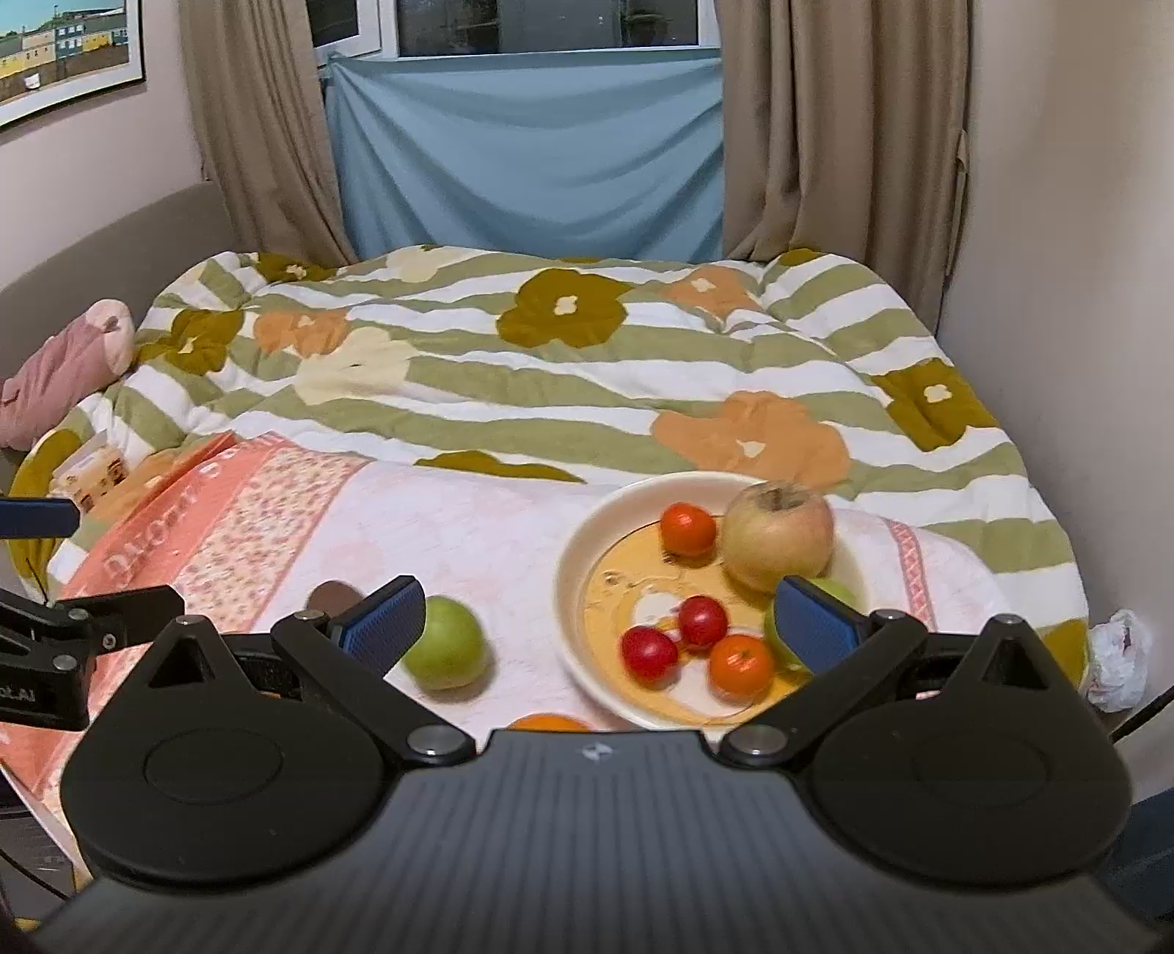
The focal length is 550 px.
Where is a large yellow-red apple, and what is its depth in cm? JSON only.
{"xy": [778, 538], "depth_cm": 29.6}
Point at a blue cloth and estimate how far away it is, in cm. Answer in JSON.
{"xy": [529, 162], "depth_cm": 135.8}
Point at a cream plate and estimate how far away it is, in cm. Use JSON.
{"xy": [580, 646], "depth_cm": 29.6}
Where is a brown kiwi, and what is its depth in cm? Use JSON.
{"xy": [332, 595], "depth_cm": 30.5}
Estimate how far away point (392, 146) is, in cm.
134.4
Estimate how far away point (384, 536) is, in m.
0.387
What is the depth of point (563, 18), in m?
1.123
